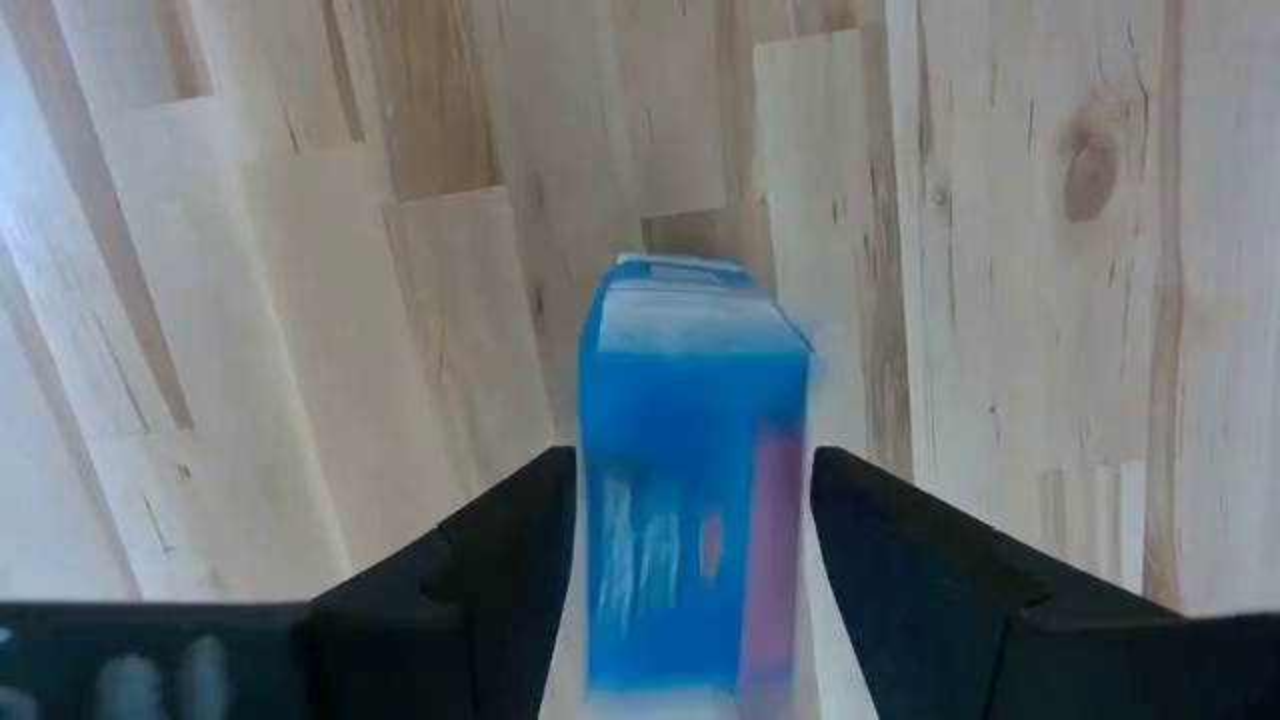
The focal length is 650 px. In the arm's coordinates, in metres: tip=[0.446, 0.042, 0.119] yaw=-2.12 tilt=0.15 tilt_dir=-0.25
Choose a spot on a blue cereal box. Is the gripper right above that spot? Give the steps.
Blue cereal box: pixel (689, 461)
Going straight down, the gripper lands at: (703, 471)
Offset right in the image ≈ -0.003 m
Offset up in the image ≈ 0.002 m
Image right, in the arm's axes = (cos(yaw), sin(yaw)) = (cos(-2.12), sin(-2.12)) = (-0.522, -0.853)
Image up, in the arm's axes = (-sin(yaw), cos(yaw)) = (0.853, -0.522)
Move = offset right · image right + offset up · image up = -0.003 · (-0.522, -0.853) + 0.002 · (0.853, -0.522) = (0.003, 0.002) m
Target = tip + move = (0.446, 0.042) + (0.003, 0.002) = (0.449, 0.044) m
Length of the move = √(0.003² + 0.002²) = 0.004 m
Lined up (within 0.02 m)? 0.004 < 0.02, so yes
